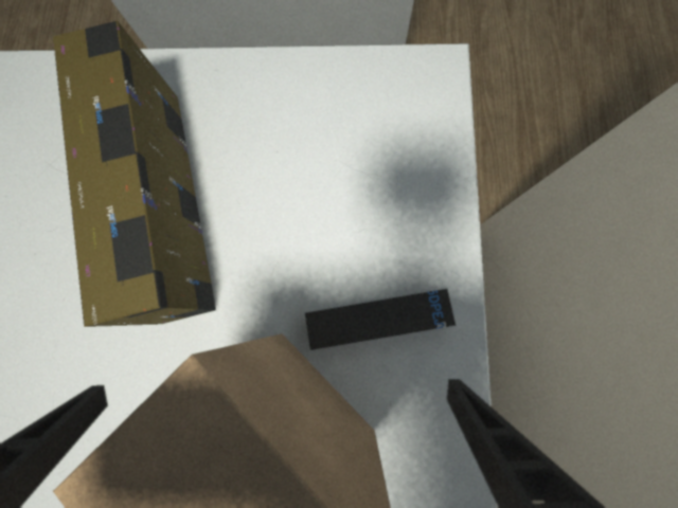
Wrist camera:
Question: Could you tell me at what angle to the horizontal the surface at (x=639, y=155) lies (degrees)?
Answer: 90°.

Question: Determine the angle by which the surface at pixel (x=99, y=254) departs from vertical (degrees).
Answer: 90°.

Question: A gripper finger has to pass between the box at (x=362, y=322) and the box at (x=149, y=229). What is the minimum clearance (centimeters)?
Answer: 7.3cm.

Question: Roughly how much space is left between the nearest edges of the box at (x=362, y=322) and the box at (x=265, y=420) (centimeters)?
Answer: 0.8cm.

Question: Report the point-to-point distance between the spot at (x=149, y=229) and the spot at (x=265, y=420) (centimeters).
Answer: 14.1cm.

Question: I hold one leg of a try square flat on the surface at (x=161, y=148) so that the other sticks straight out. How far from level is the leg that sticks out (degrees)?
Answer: 0°.

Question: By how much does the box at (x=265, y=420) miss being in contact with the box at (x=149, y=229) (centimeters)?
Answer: 5.1cm.

